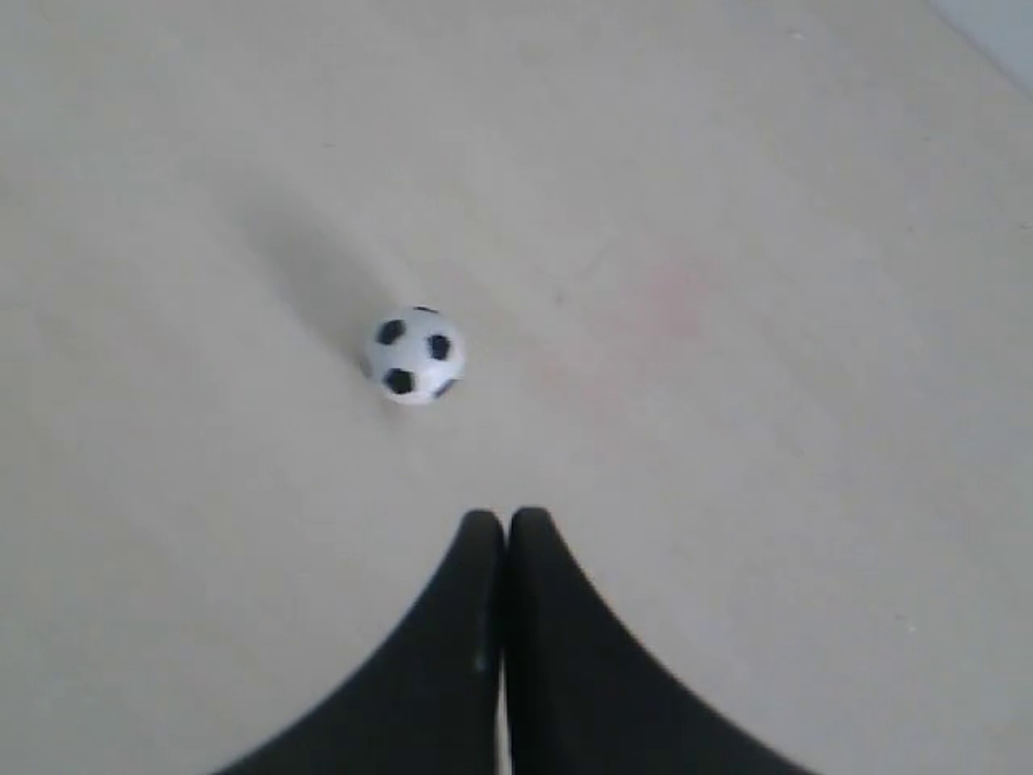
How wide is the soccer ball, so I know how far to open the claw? approx. 3.3 centimetres
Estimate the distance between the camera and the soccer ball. approx. 26.9 centimetres
